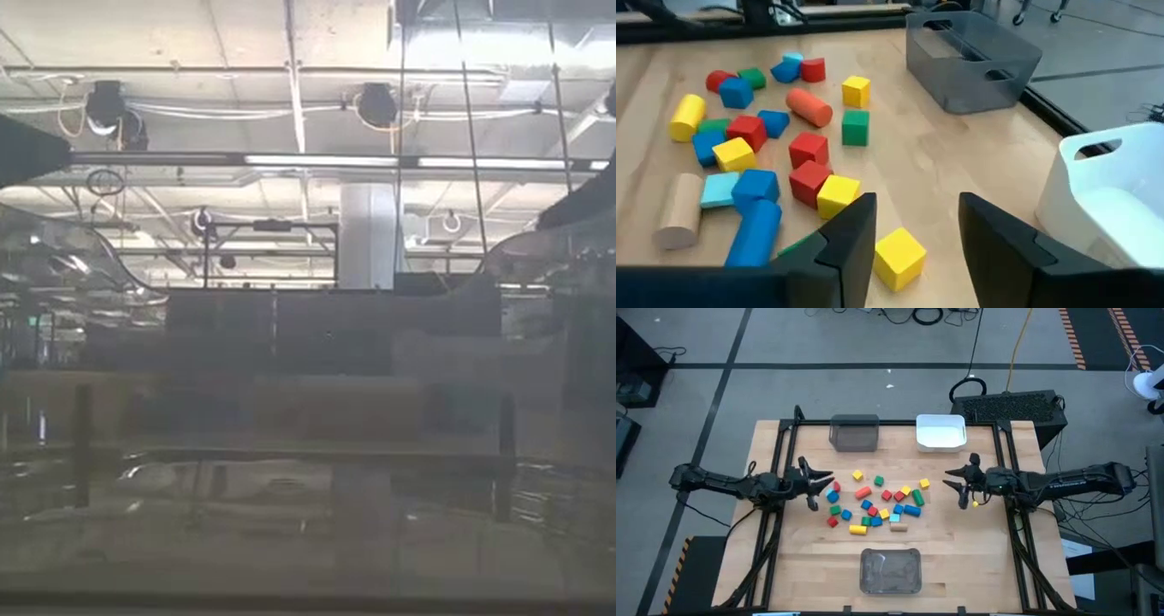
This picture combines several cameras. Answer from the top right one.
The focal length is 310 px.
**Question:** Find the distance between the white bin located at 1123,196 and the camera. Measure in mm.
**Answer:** 323 mm

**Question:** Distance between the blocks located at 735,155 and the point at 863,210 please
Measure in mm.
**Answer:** 255 mm

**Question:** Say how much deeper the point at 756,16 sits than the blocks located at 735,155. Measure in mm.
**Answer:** 280 mm

